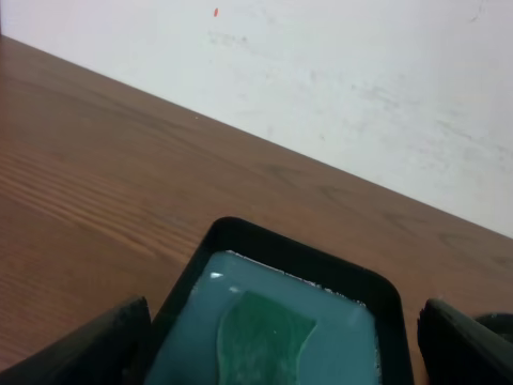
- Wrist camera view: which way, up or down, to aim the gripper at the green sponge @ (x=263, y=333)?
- Head down to aim at the green sponge @ (x=263, y=333).
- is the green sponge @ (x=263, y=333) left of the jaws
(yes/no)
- Yes
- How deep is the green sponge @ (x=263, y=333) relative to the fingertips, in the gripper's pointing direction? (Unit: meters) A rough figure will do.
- Roughly 0.13 metres ahead of the tips.
